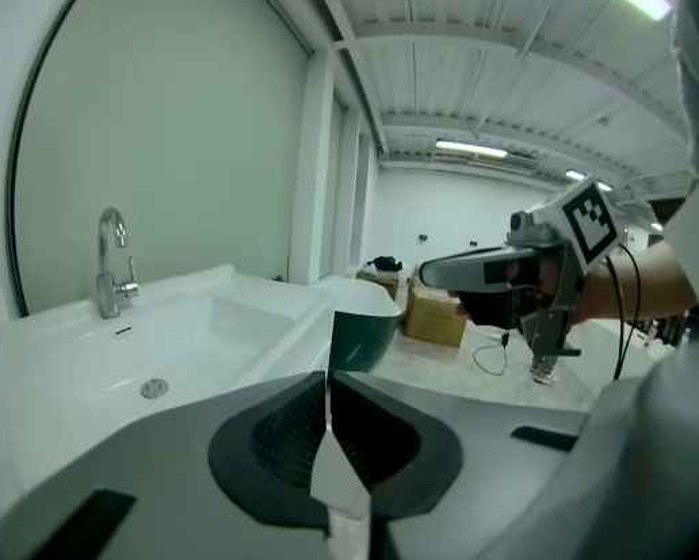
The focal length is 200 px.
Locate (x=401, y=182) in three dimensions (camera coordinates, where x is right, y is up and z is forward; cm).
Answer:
(121.2, 220.5, 435.9)

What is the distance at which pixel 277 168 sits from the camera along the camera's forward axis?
119.7cm

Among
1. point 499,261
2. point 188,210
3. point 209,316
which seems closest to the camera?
point 499,261

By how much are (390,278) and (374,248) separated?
2639mm

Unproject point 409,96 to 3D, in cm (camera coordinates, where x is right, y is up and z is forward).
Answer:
(86.6, 243.9, 216.7)

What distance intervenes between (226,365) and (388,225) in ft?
15.080

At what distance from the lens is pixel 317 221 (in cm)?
160.6

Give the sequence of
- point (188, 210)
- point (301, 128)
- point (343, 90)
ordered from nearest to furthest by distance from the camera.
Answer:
point (188, 210) → point (301, 128) → point (343, 90)

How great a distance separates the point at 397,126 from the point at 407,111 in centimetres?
27.6

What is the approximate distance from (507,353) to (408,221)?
340.5 centimetres

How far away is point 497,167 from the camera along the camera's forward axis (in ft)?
11.309

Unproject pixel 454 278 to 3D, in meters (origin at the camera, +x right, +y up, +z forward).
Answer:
(0.094, 0.001, 0.175)

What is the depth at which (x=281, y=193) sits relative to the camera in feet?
4.286

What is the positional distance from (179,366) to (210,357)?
3.56 inches

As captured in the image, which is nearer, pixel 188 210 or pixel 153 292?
pixel 153 292

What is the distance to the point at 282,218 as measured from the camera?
1390mm

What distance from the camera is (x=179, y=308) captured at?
0.480 m

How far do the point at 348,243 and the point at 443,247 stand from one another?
2950 millimetres

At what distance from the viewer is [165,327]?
430 mm

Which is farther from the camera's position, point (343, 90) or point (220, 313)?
point (343, 90)

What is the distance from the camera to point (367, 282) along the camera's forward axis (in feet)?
6.682

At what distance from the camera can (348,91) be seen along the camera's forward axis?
179.4 cm
